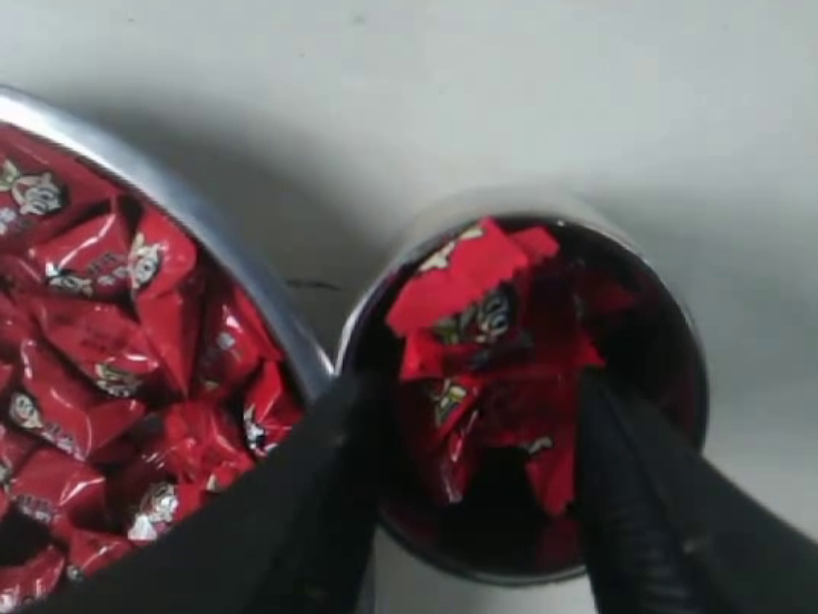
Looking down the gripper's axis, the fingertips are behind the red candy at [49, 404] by six centimetres.
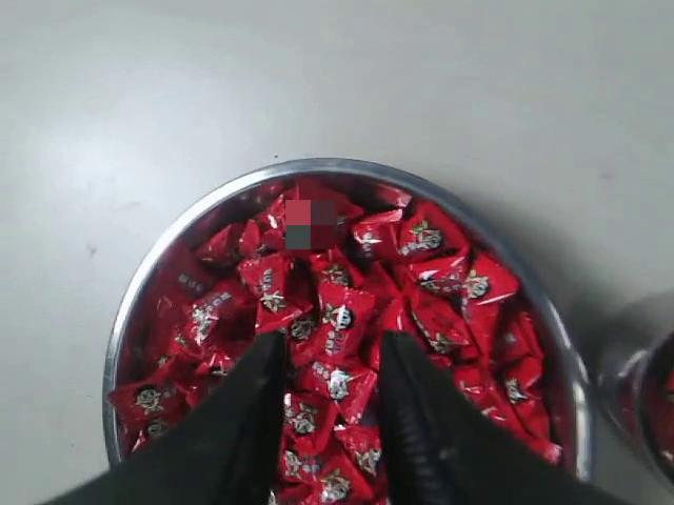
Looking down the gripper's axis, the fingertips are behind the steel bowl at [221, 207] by sixteen centimetres.
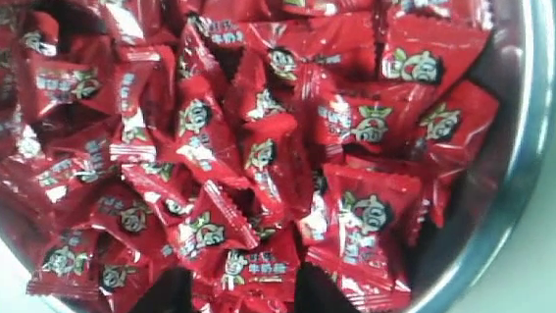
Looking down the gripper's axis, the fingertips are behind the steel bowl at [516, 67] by three centimetres.
